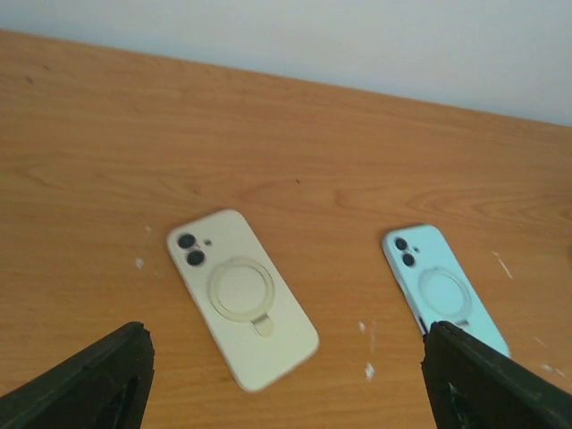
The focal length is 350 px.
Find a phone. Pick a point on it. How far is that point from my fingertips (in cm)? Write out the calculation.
Where the fingertips would meet: pixel (288, 343), depth ≈ 9.5 cm
Phone: pixel (264, 335), depth ≈ 28.3 cm
Forward = object depth − fingertip depth = 28.3 − 9.5 = 18.8 cm
Right of the fingertips ≈ -1.6 cm
Down from the fingertips ≈ 6.2 cm
Total distance = √(forward² + right² + down²) = √(18.8² + (-1.6)² + 6.2²) = 19.9 cm
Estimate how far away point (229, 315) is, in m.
0.28
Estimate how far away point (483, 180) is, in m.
0.47
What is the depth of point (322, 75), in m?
0.49
